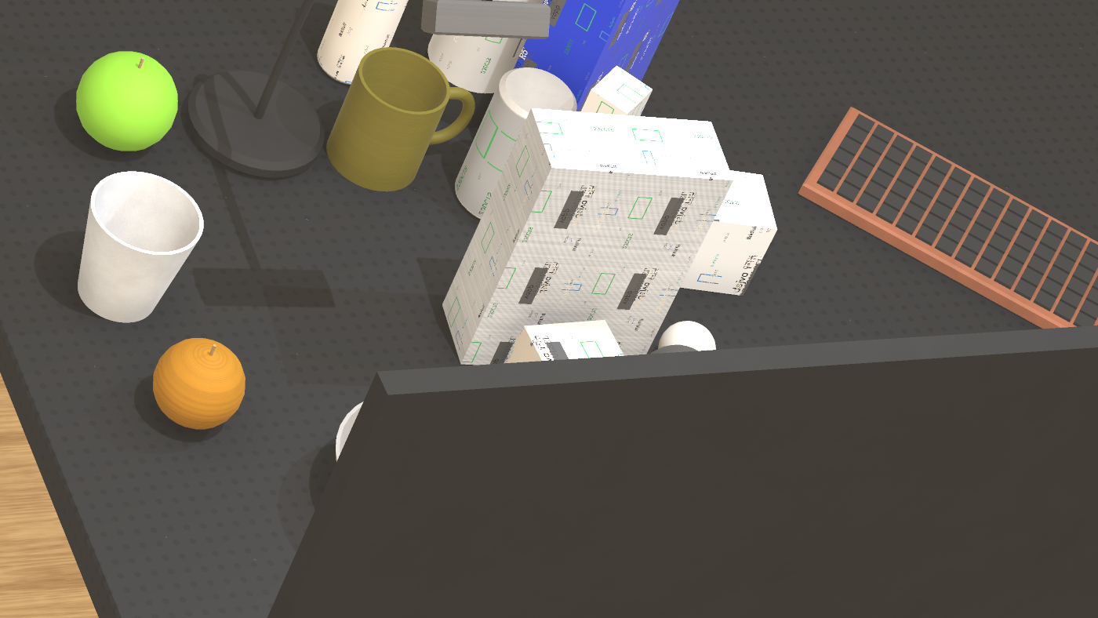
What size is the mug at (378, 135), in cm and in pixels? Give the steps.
True span ≈ 11.7 cm
Edges: (345, 177), (435, 65)
Span in pixels = √((435 − 345)² + (177 − 65)²) = 144 px
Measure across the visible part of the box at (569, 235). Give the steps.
True span ≈ 16.8 cm
Edges: (489, 199), (680, 285)
Span in pixels = √((680 − 489)² + (285 − 199)²) = 209 px
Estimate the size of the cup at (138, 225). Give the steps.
True span ≈ 11.4 cm
Edges: (86, 305), (168, 180)
Span in pixels = √((168 − 86)² + (305 − 180)²) = 149 px
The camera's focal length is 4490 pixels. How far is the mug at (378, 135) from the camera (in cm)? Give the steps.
Distance = focal length × true span ÷ span in pixels = 4490 × 11.7 ÷ 144 = 364.8 cm
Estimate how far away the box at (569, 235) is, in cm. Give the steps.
Distance = focal length × true span ÷ span in pixels = 4490 × 16.8 ÷ 209 = 360.9 cm
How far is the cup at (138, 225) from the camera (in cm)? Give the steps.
Distance = focal length × true span ÷ span in pixels = 4490 × 11.4 ÷ 149 = 343.5 cm
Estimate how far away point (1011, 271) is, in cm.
380.9
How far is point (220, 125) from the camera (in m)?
3.600
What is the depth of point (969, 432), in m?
3.097
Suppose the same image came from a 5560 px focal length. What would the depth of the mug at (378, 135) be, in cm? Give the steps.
Distance = focal length × true span ÷ span in pixels = 5560 × 11.7 ÷ 144 = 451.7 cm
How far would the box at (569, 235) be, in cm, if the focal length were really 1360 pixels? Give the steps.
Distance = focal length × true span ÷ span in pixels = 1360 × 16.8 ÷ 209 = 109.3 cm
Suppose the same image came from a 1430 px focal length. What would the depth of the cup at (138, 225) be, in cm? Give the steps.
Distance = focal length × true span ÷ span in pixels = 1430 × 11.4 ÷ 149 = 109.4 cm
